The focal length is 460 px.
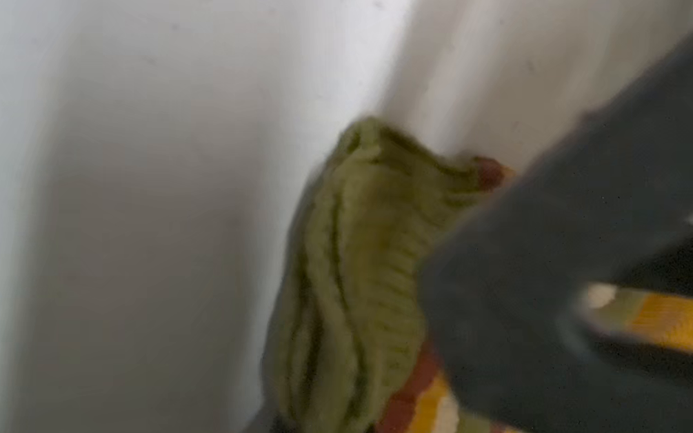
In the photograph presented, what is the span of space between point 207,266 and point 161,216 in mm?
12

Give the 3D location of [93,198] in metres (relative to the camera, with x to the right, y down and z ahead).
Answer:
(-0.035, -0.003, 0.062)

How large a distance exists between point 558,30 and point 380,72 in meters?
0.06

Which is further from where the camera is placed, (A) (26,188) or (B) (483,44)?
(B) (483,44)

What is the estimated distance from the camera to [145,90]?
0.06 meters

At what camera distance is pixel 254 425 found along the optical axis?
0.321ft

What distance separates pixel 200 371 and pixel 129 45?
0.05m

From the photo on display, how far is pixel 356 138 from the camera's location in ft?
0.28

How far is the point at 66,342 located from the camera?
0.07m

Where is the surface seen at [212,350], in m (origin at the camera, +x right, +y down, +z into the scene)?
(-0.024, 0.022, 0.084)

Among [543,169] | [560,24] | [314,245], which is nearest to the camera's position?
[543,169]

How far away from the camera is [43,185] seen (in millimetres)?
57

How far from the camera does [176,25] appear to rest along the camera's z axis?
6.0 cm

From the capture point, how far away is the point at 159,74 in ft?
0.20

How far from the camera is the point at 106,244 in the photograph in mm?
66

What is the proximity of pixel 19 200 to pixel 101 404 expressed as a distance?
0.03 metres

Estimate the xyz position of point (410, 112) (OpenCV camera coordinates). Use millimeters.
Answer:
(13, -20, 94)

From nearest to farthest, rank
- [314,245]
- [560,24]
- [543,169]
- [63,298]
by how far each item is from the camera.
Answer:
[543,169]
[63,298]
[314,245]
[560,24]

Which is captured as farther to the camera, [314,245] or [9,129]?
[314,245]

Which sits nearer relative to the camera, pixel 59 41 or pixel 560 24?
pixel 59 41

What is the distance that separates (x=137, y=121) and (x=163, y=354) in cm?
3.7

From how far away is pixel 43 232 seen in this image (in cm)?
6.0
